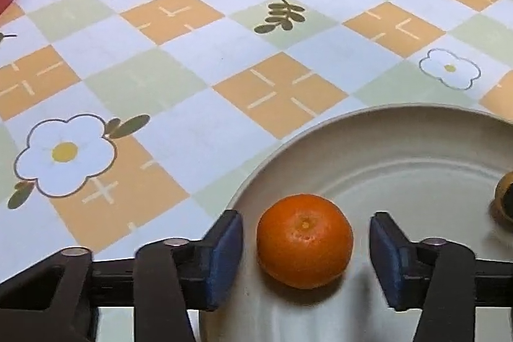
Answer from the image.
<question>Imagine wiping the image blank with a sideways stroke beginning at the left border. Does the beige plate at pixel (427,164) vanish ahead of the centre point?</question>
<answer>no</answer>
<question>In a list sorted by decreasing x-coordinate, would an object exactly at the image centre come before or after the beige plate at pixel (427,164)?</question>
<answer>after</answer>
